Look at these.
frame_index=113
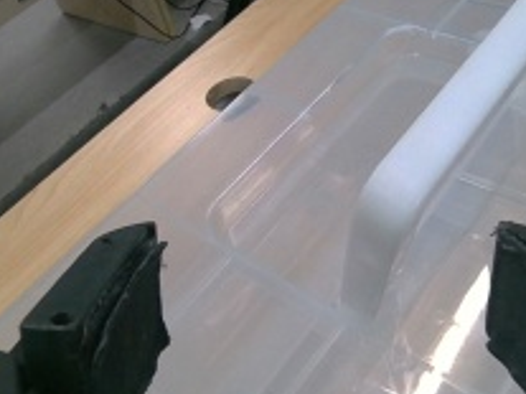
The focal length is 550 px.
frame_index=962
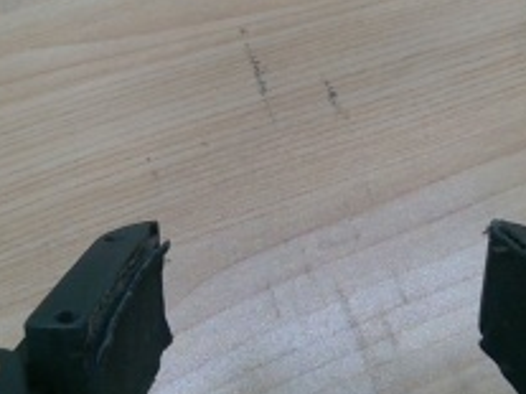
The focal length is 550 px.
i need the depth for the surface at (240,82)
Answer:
0.19 meters
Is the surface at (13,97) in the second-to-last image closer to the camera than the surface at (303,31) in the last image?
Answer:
no
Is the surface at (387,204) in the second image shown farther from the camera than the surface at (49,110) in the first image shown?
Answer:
no
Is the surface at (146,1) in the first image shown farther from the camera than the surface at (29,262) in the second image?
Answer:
yes
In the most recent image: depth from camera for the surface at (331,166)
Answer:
0.17 meters
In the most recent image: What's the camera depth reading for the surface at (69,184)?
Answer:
0.18 meters
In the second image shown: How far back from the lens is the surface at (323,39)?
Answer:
0.20 meters
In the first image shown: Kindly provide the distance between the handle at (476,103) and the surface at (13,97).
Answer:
1.86 meters
